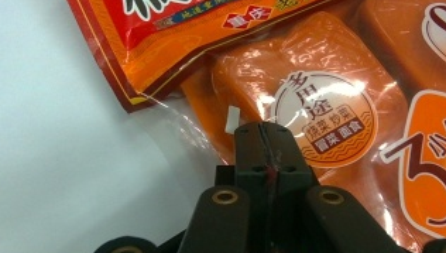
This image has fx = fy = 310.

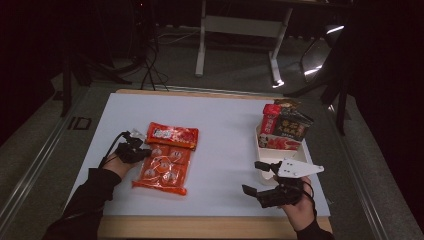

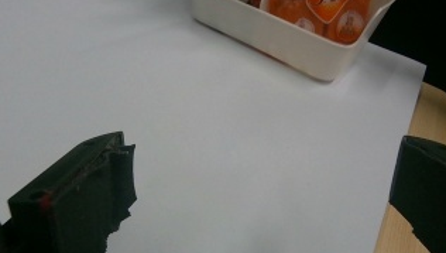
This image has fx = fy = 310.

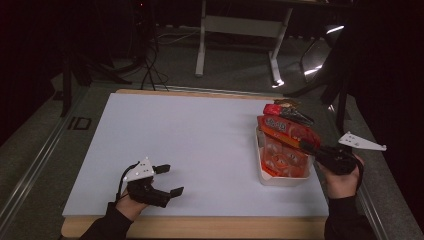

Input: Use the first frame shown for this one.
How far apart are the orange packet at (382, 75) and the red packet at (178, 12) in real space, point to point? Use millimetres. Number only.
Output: 85
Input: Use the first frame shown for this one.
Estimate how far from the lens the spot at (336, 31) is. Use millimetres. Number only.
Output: 118
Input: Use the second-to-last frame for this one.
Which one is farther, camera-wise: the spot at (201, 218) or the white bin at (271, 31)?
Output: white bin at (271, 31)
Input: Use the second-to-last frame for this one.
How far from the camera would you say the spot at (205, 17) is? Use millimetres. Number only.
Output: 406
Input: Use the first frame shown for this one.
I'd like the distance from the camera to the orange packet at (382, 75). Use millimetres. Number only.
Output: 110
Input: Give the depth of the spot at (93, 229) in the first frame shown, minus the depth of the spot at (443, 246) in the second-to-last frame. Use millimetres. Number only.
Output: 41
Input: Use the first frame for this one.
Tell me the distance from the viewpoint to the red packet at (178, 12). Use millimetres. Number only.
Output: 131
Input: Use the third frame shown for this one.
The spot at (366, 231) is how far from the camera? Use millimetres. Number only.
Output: 210
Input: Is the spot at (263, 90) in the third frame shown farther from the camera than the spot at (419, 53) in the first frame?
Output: Yes
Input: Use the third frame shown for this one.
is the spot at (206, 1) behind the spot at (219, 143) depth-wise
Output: Yes
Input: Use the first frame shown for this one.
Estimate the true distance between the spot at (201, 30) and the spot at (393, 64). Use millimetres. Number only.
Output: 73
